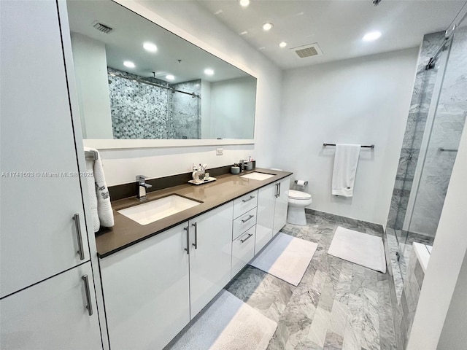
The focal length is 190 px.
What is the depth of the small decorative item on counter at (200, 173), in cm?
186.3
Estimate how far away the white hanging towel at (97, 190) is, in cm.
86.6
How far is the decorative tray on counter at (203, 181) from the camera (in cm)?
189.6
